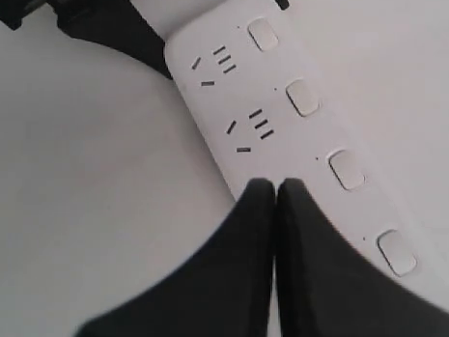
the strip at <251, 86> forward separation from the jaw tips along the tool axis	13.3 cm
